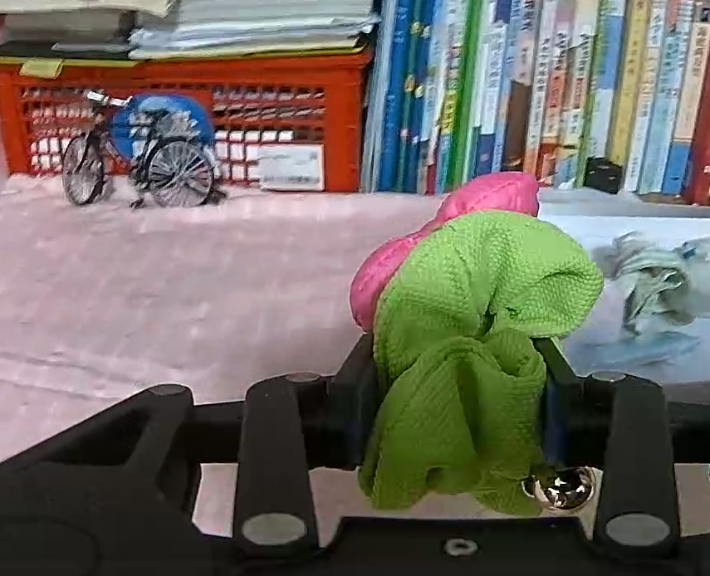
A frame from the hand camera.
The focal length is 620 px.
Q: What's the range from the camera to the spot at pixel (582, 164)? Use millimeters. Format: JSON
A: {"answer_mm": 595}
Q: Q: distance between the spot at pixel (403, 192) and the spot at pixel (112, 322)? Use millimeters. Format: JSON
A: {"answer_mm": 306}
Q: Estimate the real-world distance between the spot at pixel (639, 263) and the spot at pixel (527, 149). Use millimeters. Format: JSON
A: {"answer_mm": 257}
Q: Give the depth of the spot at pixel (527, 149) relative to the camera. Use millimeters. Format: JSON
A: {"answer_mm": 582}
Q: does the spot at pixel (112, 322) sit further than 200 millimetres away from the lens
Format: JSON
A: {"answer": true}
